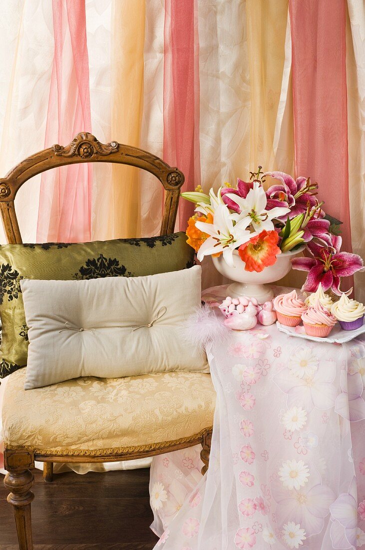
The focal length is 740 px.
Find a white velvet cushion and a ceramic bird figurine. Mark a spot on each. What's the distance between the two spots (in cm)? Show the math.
White velvet cushion: at (111, 326), depth ≈ 180.5 cm
Ceramic bird figurine: at (239, 313), depth ≈ 183.5 cm
Gap in the image plane ≈ 31.7 cm
Depth gap = 183.5 - 180.5 = 3.0 cm
Total distance = sqrt(gap in the image plane^2 + depth gap^2) = sqrt(31.7^2 + 3.0^2) = 31.8 cm
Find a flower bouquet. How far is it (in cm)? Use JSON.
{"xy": [269, 234], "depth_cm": 180.1}
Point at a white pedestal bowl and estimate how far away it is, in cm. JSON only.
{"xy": [254, 278], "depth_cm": 189.7}
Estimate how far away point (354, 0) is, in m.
1.975
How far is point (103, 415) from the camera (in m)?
1.652
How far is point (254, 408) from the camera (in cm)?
172.3
